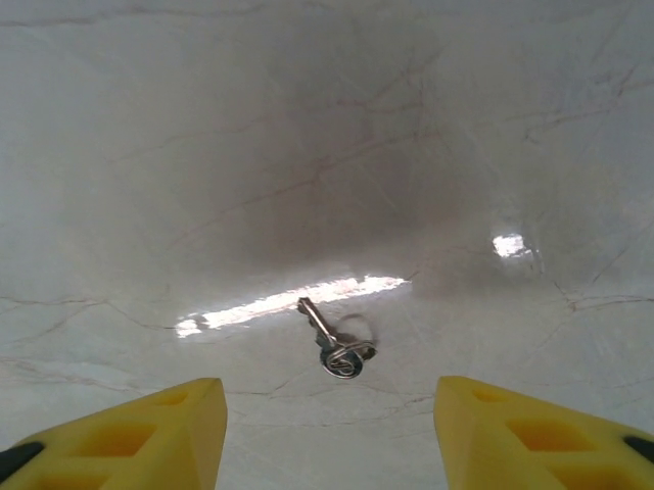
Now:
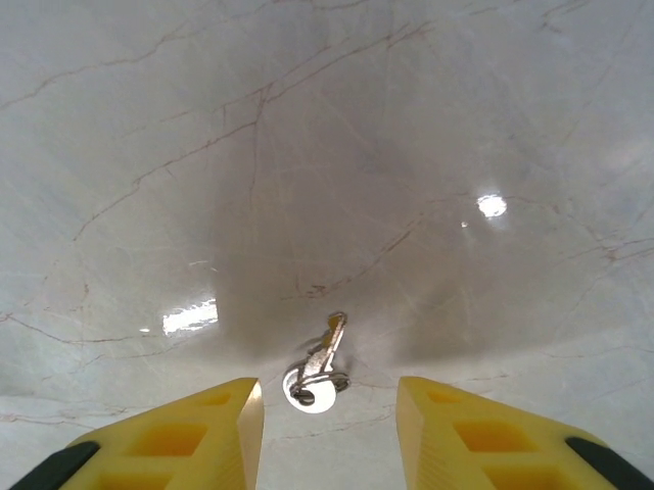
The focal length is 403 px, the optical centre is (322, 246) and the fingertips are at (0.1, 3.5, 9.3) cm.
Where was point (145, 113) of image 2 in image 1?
[236, 167]
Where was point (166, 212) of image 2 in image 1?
[237, 237]
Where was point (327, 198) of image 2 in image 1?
[359, 240]
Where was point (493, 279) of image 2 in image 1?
[479, 314]
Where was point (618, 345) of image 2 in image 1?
[578, 379]
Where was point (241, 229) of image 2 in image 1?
[292, 255]
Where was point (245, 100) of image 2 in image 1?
[308, 165]
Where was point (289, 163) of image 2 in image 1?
[334, 212]
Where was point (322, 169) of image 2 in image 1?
[358, 219]
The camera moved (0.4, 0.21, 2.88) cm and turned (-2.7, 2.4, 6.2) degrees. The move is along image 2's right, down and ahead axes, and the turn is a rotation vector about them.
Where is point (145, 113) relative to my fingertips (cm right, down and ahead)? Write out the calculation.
Match in image 1: (236, 167)
Lens distortion: small
Corrected for the turn = (236, 167) rotated by (2.7, -2.4, -6.2) degrees = (208, 157)
Parallax in x = 208 − 145 = 63 px
Pixels from centre = 208 − 322 = -114 px
Depth = (focal length × move right − pixels from centre × move ahead) / parallax = (403 × 0.4 − (-114) × 2.88) / 63 = (161.2 − (-328.32)) / 63 = 489.52 / 63 = 7.8 cm
Right of the camera = (x − centre x) × depth / focal length = (145 − 322) × 7.8 / 403 = -3.4 cm
Down from the camera = (y − centre y) × depth / focal length = (113 − 246) × 7.8 / 403 = -2.6 cm
Offset = (right, down, depth) − fingertips = (-3.4, -2.6, 7.8) − (0.1, 3.5, 9.3) = (-3.5, -6.1, -1.5) cm
Would the fingertips close on that exact spot? no
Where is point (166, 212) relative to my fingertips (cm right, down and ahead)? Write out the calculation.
Match in image 1: (237, 237)
Lens distortion: small
Corrected for the turn = (237, 237) rotated by (2.7, -2.4, -6.2) degrees = (218, 228)
Parallax in x = 218 − 166 = 52 px
Pixels from centre = 218 − 322 = -104 px
Depth = (focal length × move right − pixels from centre × move ahead) / parallax = (403 × 0.4 − (-104) × 2.88) / 52 = (161.2 − (-299.52)) / 52 = 460.72 / 52 = 8.9 cm
Right of the camera = (x − centre x) × depth / focal length = (166 − 322) × 8.9 / 403 = -3.4 cm
Down from the camera = (y − centre y) × depth / focal length = (212 − 246) × 8.9 / 403 = -0.8 cm
Offset = (right, down, depth) − fingertips = (-3.4, -0.8, 8.9) − (0.1, 3.5, 9.3) = (-3.5, -4.3, -0.4) cm
Would the fingertips close on that exact spot? no
